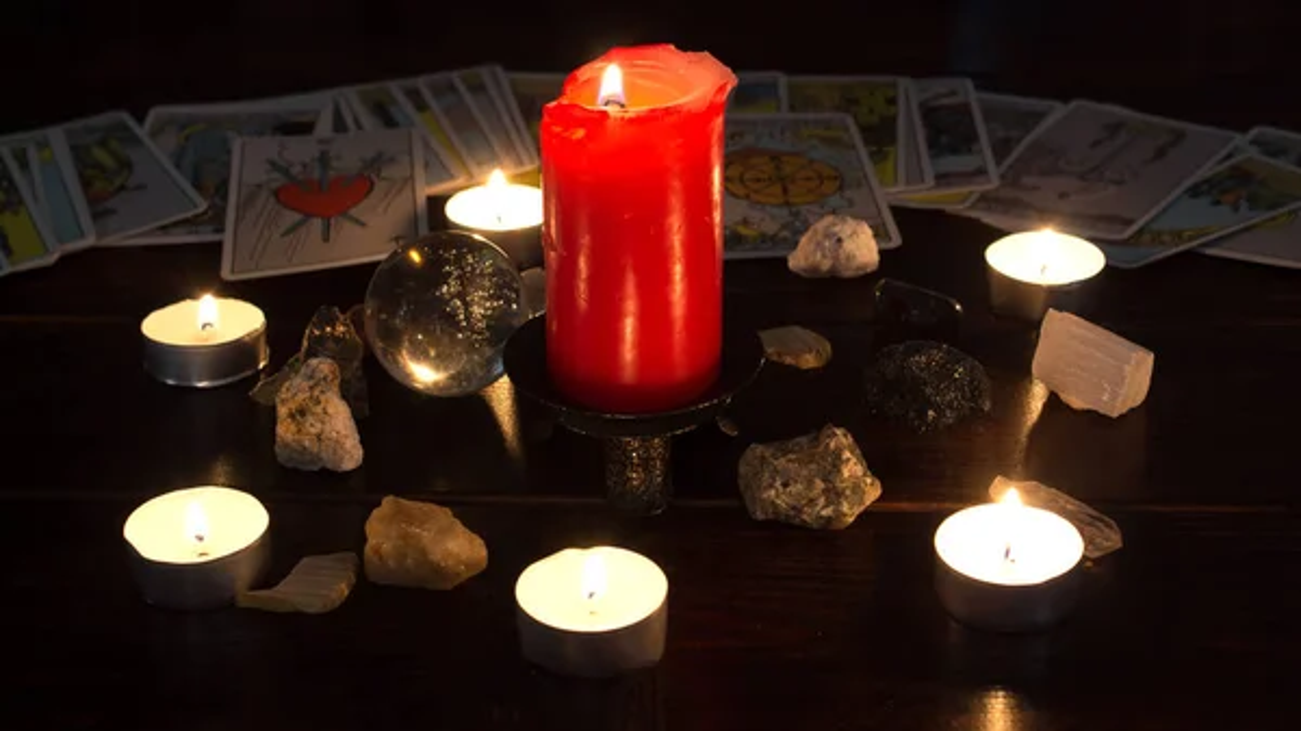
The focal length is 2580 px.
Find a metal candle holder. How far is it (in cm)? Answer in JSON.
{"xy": [632, 430], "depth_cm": 66.2}
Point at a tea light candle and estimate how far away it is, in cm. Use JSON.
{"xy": [593, 612], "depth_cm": 66.7}
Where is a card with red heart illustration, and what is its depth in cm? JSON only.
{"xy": [321, 202], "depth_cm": 93.7}
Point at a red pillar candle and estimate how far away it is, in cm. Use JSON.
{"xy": [636, 228], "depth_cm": 64.9}
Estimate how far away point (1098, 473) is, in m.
0.745
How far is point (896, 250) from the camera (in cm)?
90.8
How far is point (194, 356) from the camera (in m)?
0.791
